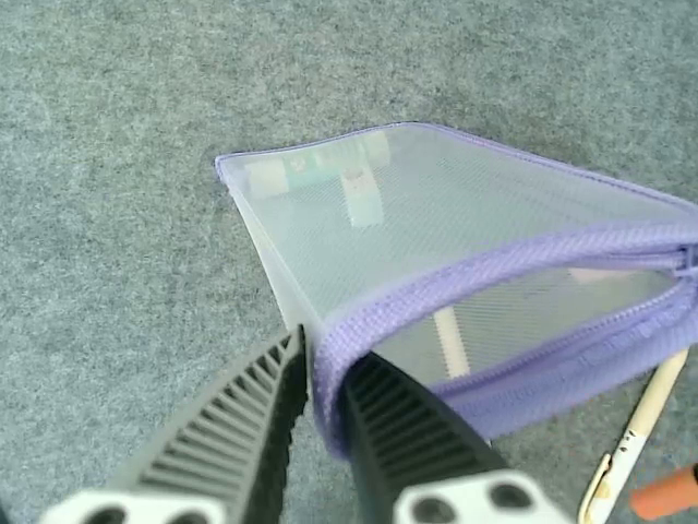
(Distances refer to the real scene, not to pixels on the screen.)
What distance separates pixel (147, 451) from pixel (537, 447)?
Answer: 0.257 metres
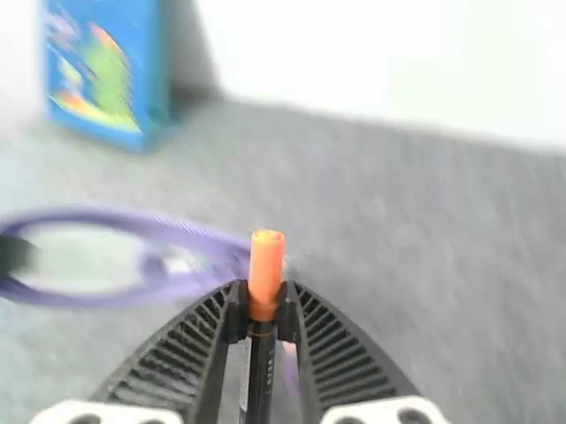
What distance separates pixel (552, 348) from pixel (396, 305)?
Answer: 0.112 metres
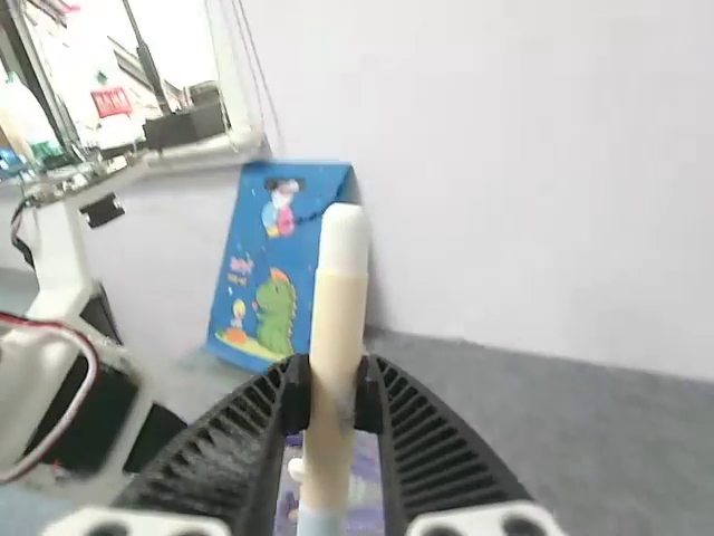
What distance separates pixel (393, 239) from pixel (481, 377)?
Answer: 0.191 metres
